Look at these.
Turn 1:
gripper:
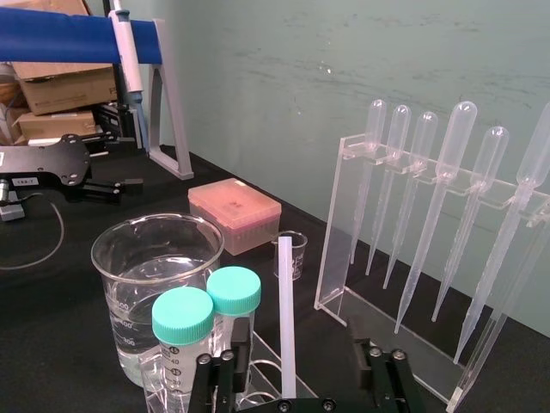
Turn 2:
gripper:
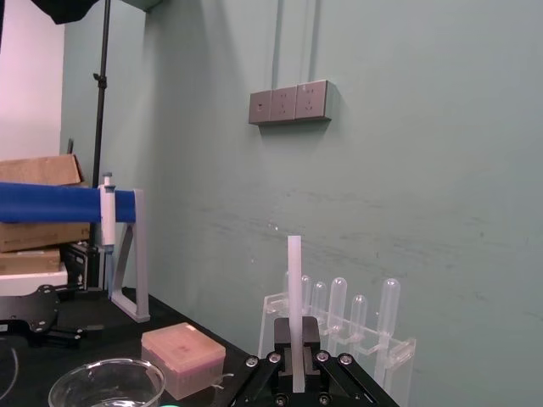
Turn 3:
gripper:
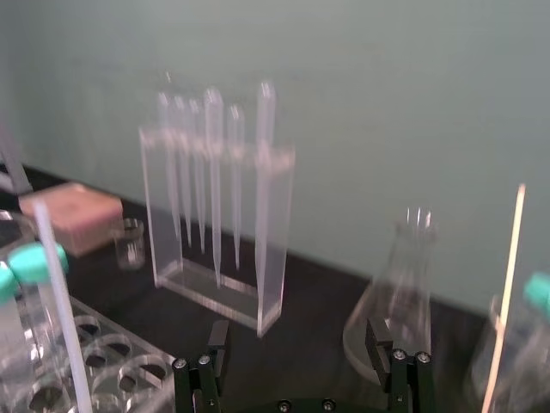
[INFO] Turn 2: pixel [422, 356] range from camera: 660 millimetres
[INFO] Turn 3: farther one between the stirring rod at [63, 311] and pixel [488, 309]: Pixel [488, 309]
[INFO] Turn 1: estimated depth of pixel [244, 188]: 511 millimetres
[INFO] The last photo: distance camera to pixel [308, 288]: 427 millimetres
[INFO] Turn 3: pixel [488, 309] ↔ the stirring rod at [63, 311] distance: 706 millimetres
